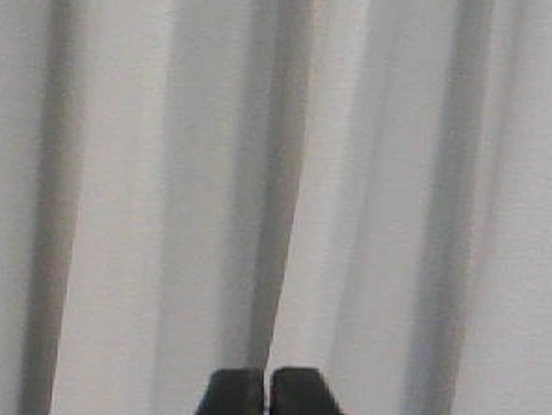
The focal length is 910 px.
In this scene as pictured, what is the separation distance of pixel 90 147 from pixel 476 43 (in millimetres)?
225

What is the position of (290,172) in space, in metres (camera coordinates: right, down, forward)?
(0.009, -0.021, 0.534)

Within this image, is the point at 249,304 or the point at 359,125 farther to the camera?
the point at 249,304

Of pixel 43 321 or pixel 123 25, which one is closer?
pixel 123 25

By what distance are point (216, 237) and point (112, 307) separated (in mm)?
74

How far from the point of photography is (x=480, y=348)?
0.527 m

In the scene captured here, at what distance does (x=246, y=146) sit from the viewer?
1.717 feet

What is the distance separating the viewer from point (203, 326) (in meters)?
0.537

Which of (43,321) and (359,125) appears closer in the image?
(359,125)

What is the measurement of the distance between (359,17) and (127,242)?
0.180m

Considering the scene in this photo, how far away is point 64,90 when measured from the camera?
53.6 cm

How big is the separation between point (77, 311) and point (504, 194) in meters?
0.256

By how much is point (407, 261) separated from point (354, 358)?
6.5 centimetres

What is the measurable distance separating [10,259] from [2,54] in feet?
0.396

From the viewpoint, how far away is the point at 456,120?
0.519 meters

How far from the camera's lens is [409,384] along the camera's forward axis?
552 millimetres

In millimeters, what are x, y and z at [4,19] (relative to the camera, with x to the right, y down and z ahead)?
(-151, -105, 511)

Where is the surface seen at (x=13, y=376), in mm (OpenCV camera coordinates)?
(-161, 104, 562)

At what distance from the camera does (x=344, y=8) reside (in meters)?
0.481

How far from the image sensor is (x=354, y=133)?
19.29 inches

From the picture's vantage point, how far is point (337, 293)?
515mm
